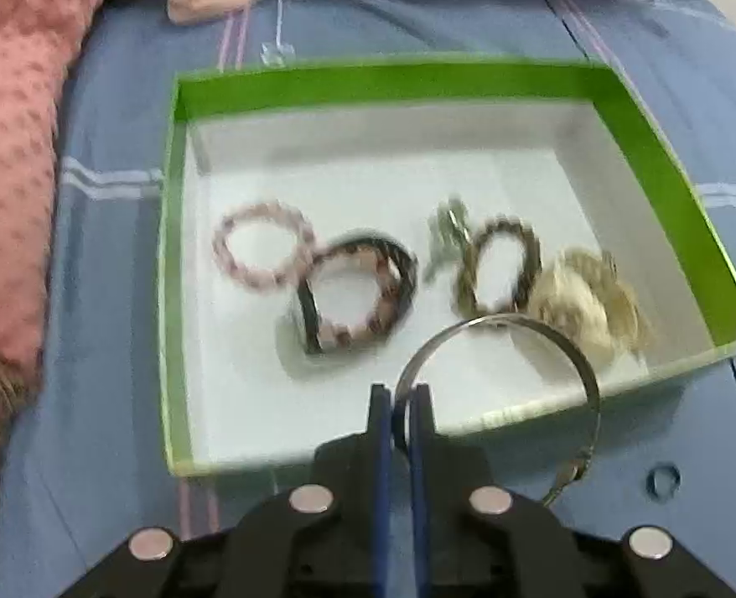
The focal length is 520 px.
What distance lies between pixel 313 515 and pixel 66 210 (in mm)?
288

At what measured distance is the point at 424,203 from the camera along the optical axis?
0.315m

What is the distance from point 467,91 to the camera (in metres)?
0.299

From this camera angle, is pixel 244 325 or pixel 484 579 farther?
pixel 244 325

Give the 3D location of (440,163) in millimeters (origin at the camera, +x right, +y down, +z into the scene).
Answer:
(48, -90, 331)

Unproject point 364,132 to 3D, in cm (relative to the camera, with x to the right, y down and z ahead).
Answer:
(-0.3, -10.5, 31.4)

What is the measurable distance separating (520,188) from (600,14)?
30.9 cm

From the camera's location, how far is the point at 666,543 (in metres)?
0.062

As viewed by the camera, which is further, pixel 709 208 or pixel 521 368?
pixel 709 208

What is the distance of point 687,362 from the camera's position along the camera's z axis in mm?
199

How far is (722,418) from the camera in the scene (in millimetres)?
263

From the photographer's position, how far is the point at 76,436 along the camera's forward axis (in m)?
0.233

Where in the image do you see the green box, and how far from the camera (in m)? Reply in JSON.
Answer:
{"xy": [672, 205], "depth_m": 0.263}

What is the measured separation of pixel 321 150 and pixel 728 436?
1.047 feet

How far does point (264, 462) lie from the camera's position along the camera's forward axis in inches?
6.76

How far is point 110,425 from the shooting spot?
0.239 m

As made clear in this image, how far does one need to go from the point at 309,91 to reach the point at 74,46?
226mm

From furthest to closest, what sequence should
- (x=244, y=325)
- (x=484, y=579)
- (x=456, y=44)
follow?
(x=456, y=44), (x=244, y=325), (x=484, y=579)

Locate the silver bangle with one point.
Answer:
(513, 356)
